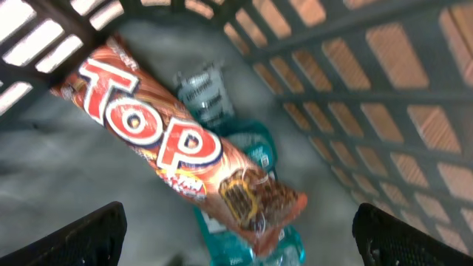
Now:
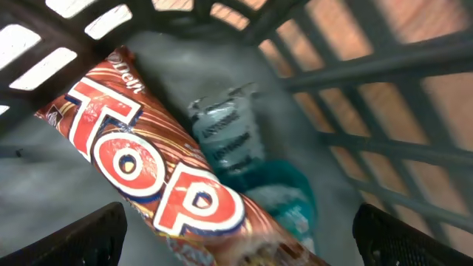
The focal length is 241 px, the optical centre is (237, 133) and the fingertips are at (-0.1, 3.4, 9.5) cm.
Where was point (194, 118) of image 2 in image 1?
[178, 87]
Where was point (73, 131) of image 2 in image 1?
[87, 100]
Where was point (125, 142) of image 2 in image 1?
[130, 106]
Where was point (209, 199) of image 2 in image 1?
[196, 141]
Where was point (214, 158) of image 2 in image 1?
[196, 115]
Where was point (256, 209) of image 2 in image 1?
[230, 146]
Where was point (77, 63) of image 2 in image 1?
[81, 49]
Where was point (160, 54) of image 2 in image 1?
[146, 39]
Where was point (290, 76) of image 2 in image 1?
[248, 52]
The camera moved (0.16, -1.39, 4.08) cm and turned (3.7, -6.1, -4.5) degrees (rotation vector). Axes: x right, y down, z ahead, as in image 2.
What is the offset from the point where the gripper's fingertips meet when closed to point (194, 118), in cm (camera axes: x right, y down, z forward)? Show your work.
In image 1: (178, 87)
Lens distortion: small
Corrected for the turn = (178, 87) rotated by (-3.7, 6.1, 4.5) degrees = (208, 100)
Parallax in y = 100 - 118 = -18 px
Pixels from centre = 100 - 133 = -33 px
Depth = (focal length * move down - pixels from centre * move ahead) / parallax = (241 * (-1.39) - (-33) * 4.08) / (-18) = (-334.99 - (-134.64)) / (-18) = -200.35 / (-18) = 11.1 cm
Right of the camera = (x - centre x) * depth / focal length = (194 - 237) * 11.1 / 241 = -2.0 cm
Down from the camera = (y - centre y) * depth / focal length = (118 - 133) * 11.1 / 241 = -0.7 cm
Offset = (right, down, depth) - fingertips = (-2.0, -0.7, 11.1) - (-0.1, 3.4, 9.5) = (-1.9, -4.1, 1.6) cm
If I closed now, would that point be between the fingertips? no
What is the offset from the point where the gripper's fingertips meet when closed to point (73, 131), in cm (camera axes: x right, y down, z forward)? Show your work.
In image 1: (87, 100)
Lens distortion: small
Corrected for the turn = (87, 100) rotated by (-3.7, 6.1, 4.5) degrees = (124, 107)
Parallax in x = 124 - 73 = 51 px
Pixels from centre = 124 - 237 = -113 px
Depth = (focal length * move right - pixels from centre * move ahead) / parallax = (241 * 0.16 - (-113) * 4.08) / 51 = (38.56 - (-461.04)) / 51 = 499.6 / 51 = 9.8 cm
Right of the camera = (x - centre x) * depth / focal length = (73 - 237) * 9.8 / 241 = -6.7 cm
Down from the camera = (y - centre y) * depth / focal length = (131 - 133) * 9.8 / 241 = -0.1 cm
Offset = (right, down, depth) - fingertips = (-6.7, -0.1, 9.8) - (-0.1, 3.4, 9.5) = (-6.6, -3.5, 0.3) cm
If I closed now, would that point be between the fingertips? no
